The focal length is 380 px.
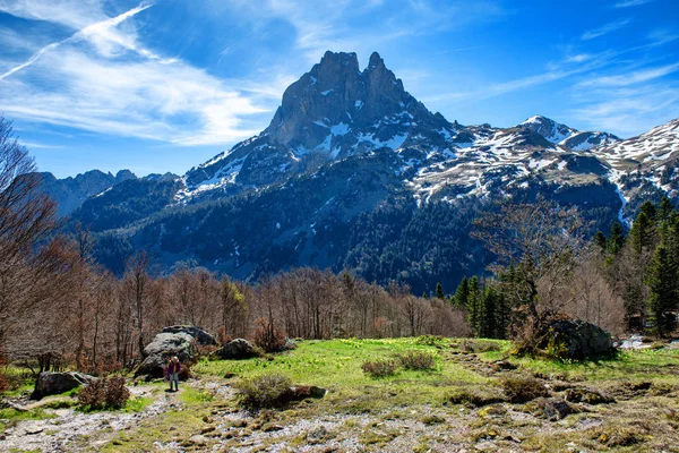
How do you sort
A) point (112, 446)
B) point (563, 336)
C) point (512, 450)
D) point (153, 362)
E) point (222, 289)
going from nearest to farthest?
point (512, 450)
point (112, 446)
point (563, 336)
point (153, 362)
point (222, 289)

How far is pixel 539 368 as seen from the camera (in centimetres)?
2122

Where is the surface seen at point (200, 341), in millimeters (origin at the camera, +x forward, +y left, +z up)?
(39781, 14423, -11951)

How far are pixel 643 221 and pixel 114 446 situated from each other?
3573 inches

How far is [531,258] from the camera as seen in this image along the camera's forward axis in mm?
28375

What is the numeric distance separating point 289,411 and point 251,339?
25390mm

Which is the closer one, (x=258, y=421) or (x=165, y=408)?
(x=258, y=421)

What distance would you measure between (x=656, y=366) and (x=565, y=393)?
26.4ft

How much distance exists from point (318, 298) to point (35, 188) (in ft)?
188

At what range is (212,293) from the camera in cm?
6406

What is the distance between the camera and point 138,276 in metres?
42.3

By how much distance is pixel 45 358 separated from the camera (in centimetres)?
3072

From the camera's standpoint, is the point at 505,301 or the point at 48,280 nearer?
the point at 48,280

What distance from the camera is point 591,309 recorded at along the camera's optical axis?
48281 millimetres

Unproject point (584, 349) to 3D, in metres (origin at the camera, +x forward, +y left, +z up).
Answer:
(22.19, -14.22, -7.13)

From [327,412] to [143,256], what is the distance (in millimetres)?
34902

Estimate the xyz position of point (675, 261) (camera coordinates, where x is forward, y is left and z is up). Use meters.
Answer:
(55.50, -48.71, -5.01)

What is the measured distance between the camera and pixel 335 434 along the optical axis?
1353cm

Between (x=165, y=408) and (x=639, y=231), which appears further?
(x=639, y=231)

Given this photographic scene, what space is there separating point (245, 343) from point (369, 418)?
74.8 ft

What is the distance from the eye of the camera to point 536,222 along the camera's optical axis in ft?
97.6

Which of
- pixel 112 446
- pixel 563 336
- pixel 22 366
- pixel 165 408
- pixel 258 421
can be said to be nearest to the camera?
pixel 112 446

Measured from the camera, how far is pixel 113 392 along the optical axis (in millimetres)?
18906
